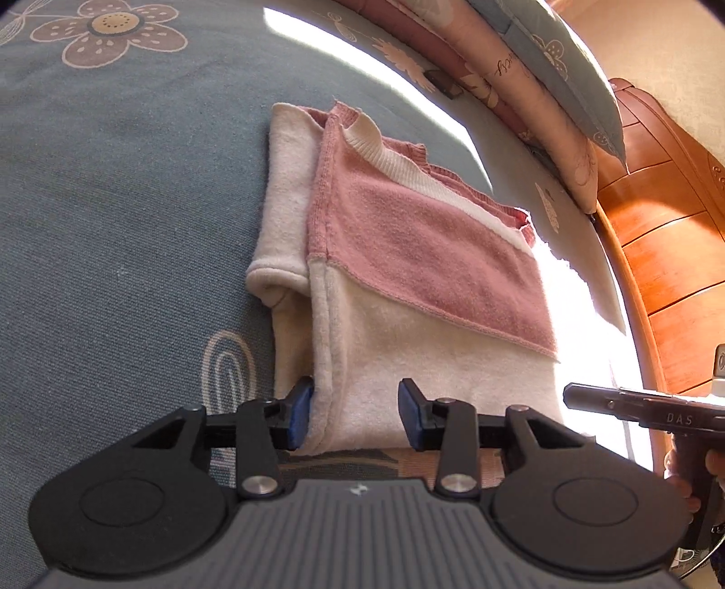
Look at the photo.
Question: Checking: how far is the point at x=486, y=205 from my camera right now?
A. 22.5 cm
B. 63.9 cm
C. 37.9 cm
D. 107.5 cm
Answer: C

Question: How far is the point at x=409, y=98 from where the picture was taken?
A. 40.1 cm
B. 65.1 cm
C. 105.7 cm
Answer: A

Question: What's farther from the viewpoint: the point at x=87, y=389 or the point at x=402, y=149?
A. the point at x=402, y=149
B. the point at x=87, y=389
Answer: A

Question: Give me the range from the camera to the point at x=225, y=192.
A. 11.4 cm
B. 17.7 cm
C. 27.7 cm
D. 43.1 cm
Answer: B

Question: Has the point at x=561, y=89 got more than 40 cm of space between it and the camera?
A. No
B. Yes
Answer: B

